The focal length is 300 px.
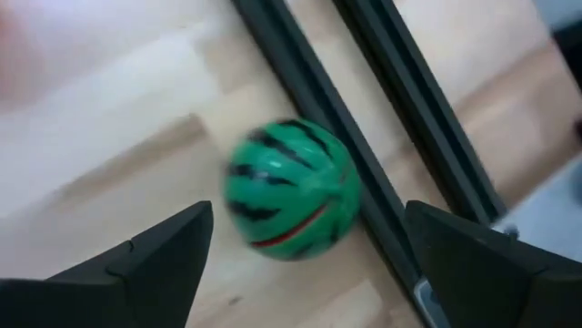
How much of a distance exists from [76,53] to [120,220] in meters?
0.09

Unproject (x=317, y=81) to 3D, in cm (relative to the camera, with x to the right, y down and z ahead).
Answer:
(1.5, -4.3, 15.5)

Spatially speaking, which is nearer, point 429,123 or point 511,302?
point 511,302

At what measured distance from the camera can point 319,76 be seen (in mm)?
155

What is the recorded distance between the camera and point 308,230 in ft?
0.38

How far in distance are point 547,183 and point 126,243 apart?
218mm

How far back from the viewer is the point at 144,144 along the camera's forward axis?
15.7 cm

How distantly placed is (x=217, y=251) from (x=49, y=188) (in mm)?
91

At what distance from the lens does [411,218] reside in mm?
105

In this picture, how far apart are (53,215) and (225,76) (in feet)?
0.37

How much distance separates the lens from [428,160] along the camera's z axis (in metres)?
0.18

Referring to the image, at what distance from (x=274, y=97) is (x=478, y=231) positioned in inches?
4.80

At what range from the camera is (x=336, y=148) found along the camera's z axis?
0.12m

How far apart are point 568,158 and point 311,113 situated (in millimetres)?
186

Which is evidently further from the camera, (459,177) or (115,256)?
(459,177)

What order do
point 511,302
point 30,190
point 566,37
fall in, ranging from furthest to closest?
point 566,37, point 30,190, point 511,302

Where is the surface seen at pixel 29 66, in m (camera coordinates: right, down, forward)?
(-0.131, -0.049, 0.148)

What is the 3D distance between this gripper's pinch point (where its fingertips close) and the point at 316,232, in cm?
1.1

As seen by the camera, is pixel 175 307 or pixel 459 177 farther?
pixel 459 177

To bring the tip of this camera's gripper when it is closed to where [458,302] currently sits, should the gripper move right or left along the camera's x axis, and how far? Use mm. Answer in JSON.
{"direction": "right", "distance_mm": 36}

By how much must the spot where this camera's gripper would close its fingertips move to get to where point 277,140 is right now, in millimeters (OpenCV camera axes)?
(-15, -28, 9)

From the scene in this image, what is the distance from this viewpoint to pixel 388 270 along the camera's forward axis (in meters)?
0.18

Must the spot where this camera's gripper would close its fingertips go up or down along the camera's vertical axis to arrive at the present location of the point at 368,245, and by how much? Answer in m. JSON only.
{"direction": "down", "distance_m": 0.030}

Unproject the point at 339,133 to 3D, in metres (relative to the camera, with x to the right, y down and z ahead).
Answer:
(0.027, -0.016, 0.160)

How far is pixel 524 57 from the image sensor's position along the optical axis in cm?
19.6

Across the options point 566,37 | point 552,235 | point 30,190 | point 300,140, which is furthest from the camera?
point 566,37

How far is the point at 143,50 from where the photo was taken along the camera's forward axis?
15.8 centimetres
